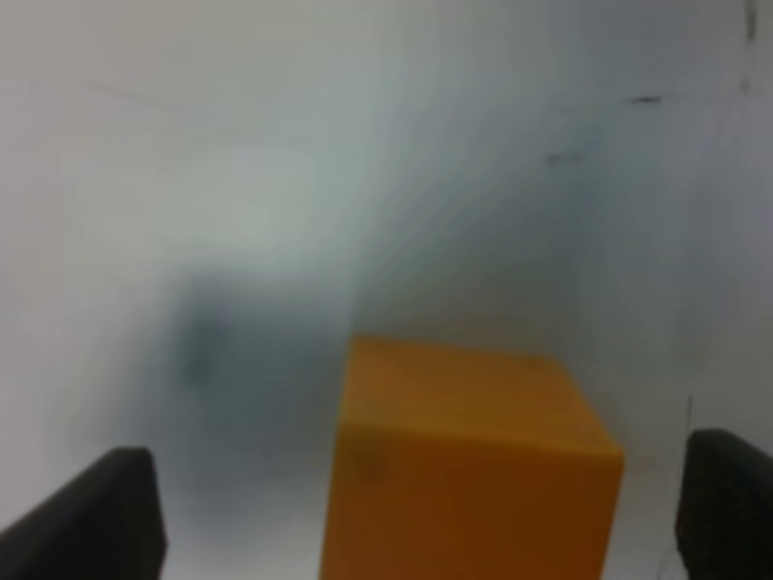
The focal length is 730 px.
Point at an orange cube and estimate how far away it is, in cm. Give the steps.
Position in the image: (465, 471)
Opposite edges: (335, 456), (619, 492)
Apparent size = sqrt((619 - 335)^2 + (492 - 456)^2) = 286 px
Actual size: about 3.7 cm
Distance from the camera = focal length * actual size / apparent size = 730 * 3.7 / 286 = 9.4 cm
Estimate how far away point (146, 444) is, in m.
0.130
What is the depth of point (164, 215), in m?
0.123
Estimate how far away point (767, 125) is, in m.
0.120
